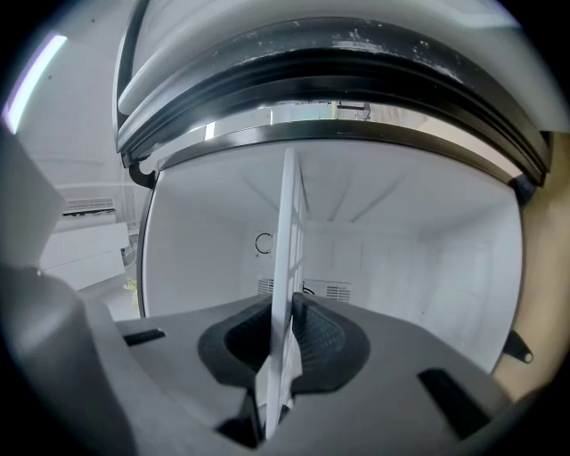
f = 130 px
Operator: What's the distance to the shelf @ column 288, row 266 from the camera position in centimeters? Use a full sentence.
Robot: Seen from the camera, the shelf @ column 288, row 266 lies at a depth of 8.7 cm.
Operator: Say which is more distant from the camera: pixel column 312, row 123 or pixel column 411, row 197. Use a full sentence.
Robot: Of the pair pixel column 312, row 123 and pixel column 411, row 197, the one farther out is pixel column 411, row 197.
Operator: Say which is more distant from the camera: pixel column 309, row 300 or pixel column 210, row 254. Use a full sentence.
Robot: As for pixel column 309, row 300 and pixel column 210, row 254, the farther away is pixel column 210, row 254.
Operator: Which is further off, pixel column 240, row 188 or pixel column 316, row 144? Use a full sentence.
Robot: Between pixel column 240, row 188 and pixel column 316, row 144, the one lying at greater depth is pixel column 240, row 188.
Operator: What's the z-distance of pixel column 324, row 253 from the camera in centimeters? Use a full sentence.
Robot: In this image, the depth of pixel column 324, row 253 is roughly 26.8 cm.
